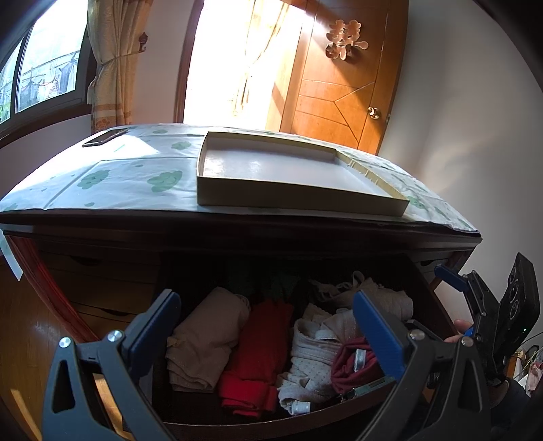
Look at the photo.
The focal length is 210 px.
Query: For point 187,169 and the dark dresser at 238,234, whose distance to the camera is larger? Use a full sentence.
Result: Between point 187,169 and the dark dresser at 238,234, the one lying at greater depth is point 187,169.
Query: How far into the scene is the dark phone at 105,136, counting from the camera? Use a full sentence.
Result: The range from the camera to the dark phone at 105,136 is 382 millimeters.
Query: How far are the dark phone at 105,136 and the dark dresser at 238,234 from each other? Use a full sentence.
Result: The vector from the dark phone at 105,136 to the dark dresser at 238,234 has a length of 503 millimeters.
